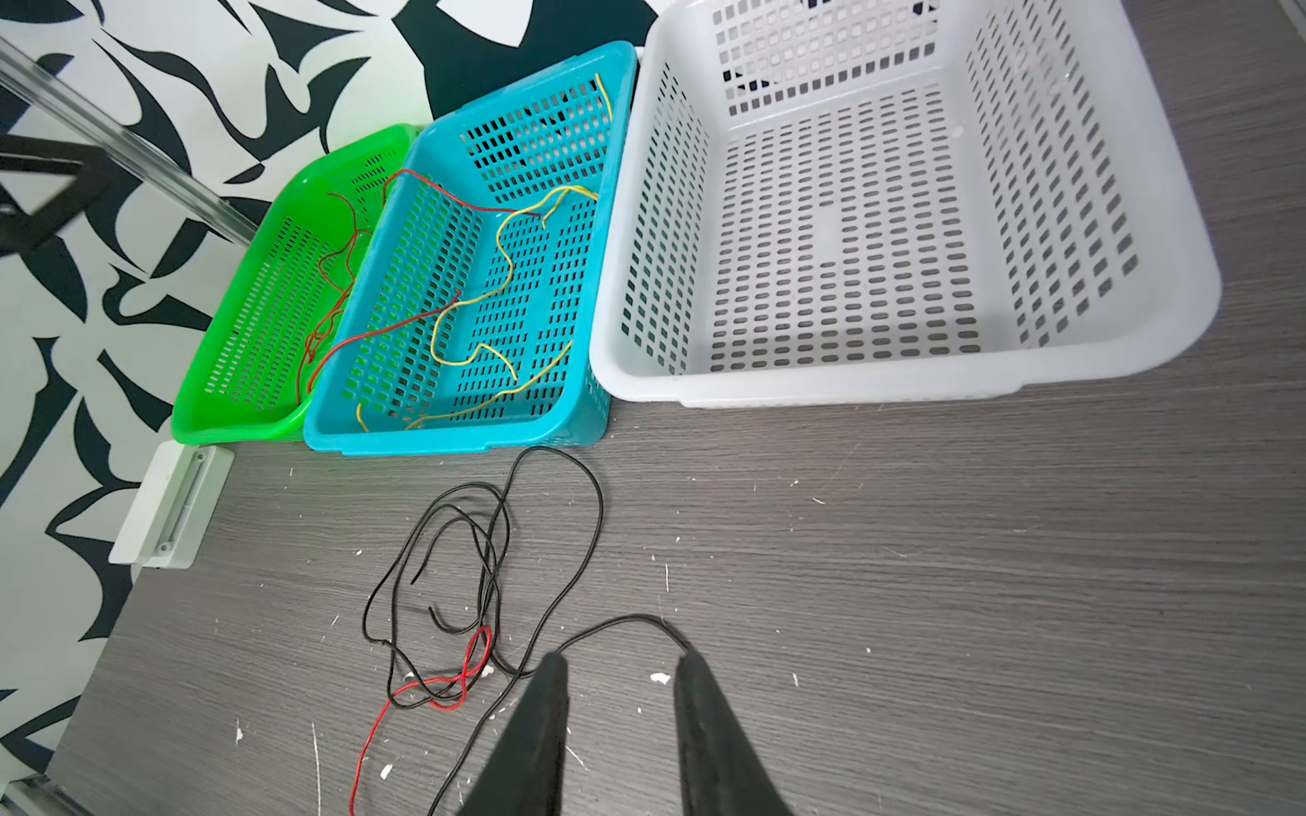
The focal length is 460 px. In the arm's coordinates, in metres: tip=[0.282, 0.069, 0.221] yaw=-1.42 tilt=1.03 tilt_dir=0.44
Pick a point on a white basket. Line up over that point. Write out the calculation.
White basket: at (905, 216)
Spot straight below the gripper: (790, 677)
Gap right in the picture ~ 0.127 m
Gap up in the picture ~ 0.274 m
Picture right, in the arm's axes = (cos(yaw), sin(yaw)) = (cos(-1.42), sin(-1.42)) = (0.150, -0.989)
Picture up, in the arm's axes = (-sin(yaw), cos(yaw)) = (0.989, 0.150)
Move = gap right * picture right + gap up * picture up = 0.127 * (0.150, -0.989) + 0.274 * (0.989, 0.150) = (0.290, -0.085) m
Target = tip + move = (0.282, 0.069) + (0.290, -0.085) = (0.572, -0.016) m
Distance to move = sqrt(0.290**2 + (-0.085)**2) = 0.302 m
Lined up to begin with (within 0.02 m)? 0.302 >= 0.02, so no
